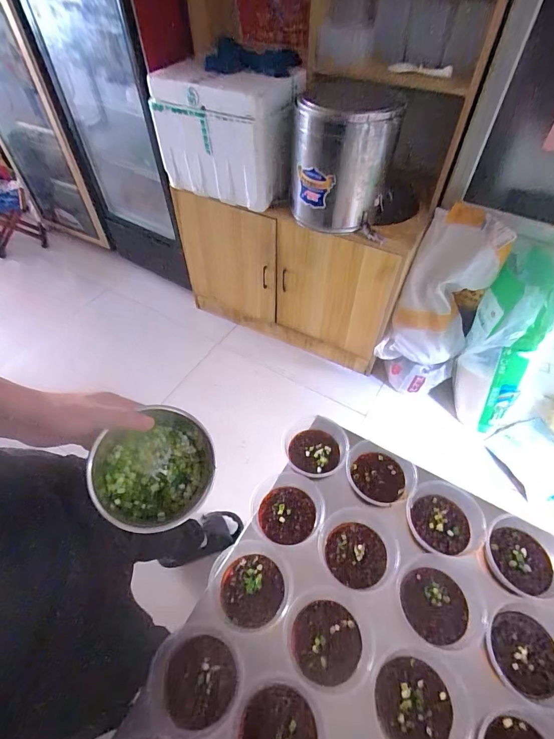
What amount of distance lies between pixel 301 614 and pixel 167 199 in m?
1.465

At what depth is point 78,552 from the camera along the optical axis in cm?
45.1

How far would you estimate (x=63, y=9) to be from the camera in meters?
1.115

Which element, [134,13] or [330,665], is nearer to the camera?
[330,665]

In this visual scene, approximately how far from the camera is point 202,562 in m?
1.204

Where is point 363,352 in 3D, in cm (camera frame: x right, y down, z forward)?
(37.5, -7.5, 161.9)

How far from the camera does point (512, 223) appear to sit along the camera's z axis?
1.098 m

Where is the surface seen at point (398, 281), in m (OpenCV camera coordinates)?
(0.424, -0.306, 1.297)

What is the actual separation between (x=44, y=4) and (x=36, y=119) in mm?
427

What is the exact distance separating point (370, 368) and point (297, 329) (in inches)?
14.78

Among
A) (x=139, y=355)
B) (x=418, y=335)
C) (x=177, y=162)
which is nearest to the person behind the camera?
(x=177, y=162)

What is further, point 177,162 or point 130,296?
point 130,296

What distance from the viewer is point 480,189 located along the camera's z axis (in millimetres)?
1258

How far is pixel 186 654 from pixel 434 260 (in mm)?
1367

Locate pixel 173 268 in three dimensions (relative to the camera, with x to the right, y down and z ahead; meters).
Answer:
(-0.491, -0.477, 1.763)

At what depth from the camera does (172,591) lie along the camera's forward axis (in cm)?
112.7

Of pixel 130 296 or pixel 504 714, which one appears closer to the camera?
pixel 504 714

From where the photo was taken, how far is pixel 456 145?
1.196 m

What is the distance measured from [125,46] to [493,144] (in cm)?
115.4

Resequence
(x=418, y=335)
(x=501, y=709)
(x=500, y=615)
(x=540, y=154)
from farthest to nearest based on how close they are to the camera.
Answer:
(x=418, y=335), (x=540, y=154), (x=500, y=615), (x=501, y=709)

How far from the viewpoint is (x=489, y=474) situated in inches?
55.00

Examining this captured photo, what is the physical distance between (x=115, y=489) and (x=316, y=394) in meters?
1.377

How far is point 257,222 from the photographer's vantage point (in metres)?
1.350
